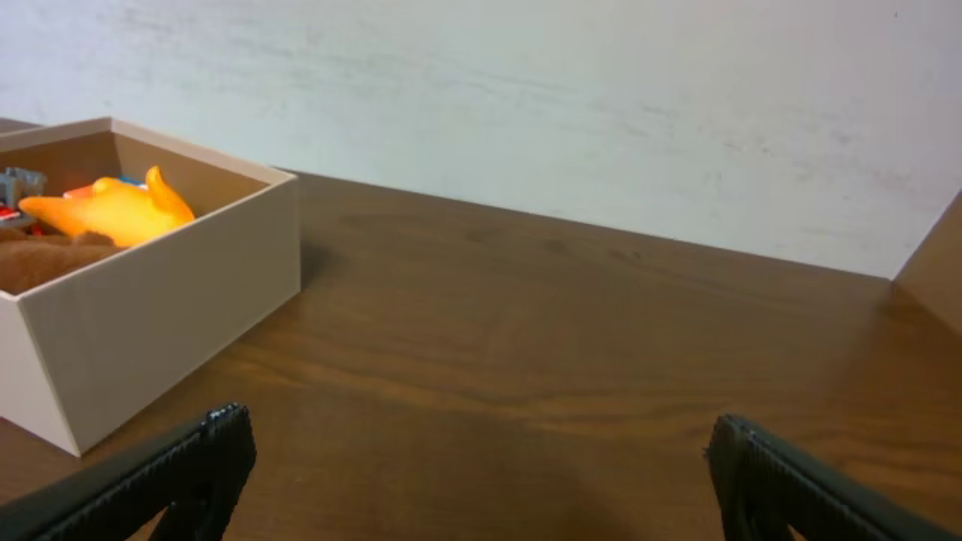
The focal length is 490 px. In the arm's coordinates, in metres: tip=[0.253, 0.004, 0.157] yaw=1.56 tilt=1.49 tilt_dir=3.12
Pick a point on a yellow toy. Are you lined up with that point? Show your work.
Yellow toy: pixel (128, 212)
Spot straight below the gripper: below the picture
Error right in the picture ≈ -0.238 m
Error up in the picture ≈ 0.247 m
Picture right, in the arm's axes = (cos(yaw), sin(yaw)) = (cos(1.56), sin(1.56)) = (0.011, 1.000)
Picture up, in the arm's axes = (-sin(yaw), cos(yaw)) = (-1.000, 0.011)
Move = error right * picture right + error up * picture up = -0.238 * (0.011, 1.000) + 0.247 * (-1.000, 0.011) = (-0.250, -0.235) m
New position = tip + move = (0.253, 0.004) + (-0.250, -0.235) = (0.003, -0.231) m
Length of the move = sqrt((-0.250)^2 + (-0.235)^2) = 0.343 m
Lined up (within 0.02 m)? 0.343 >= 0.02, so no
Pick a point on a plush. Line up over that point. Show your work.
Plush: pixel (38, 257)
Spot straight below the gripper: below the picture
Error right in the picture ≈ -0.233 m
Error up in the picture ≈ 0.166 m
Picture right, in the arm's axes = (cos(yaw), sin(yaw)) = (cos(1.56), sin(1.56)) = (0.011, 1.000)
Picture up, in the arm's axes = (-sin(yaw), cos(yaw)) = (-1.000, 0.011)
Move = error right * picture right + error up * picture up = -0.233 * (0.011, 1.000) + 0.166 * (-1.000, 0.011) = (-0.169, -0.231) m
New position = tip + move = (0.253, 0.004) + (-0.169, -0.231) = (0.084, -0.227) m
Length of the move = sqrt((-0.169)^2 + (-0.231)^2) = 0.286 m
Lined up already (within 0.02 m)? 0.286 >= 0.02, so no
